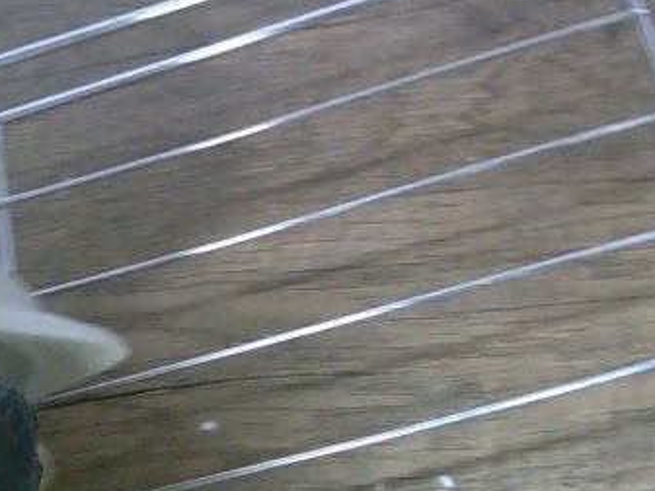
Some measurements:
Prompt: how far ahead of the gripper tips is the dish rack near (375, 67) along its axis
Answer in millimetres.
Response: 164 mm

Prompt: teleop check: sideways distance from claw to the dish rack near (375, 67), in millimetres?
Response: 5 mm to the left

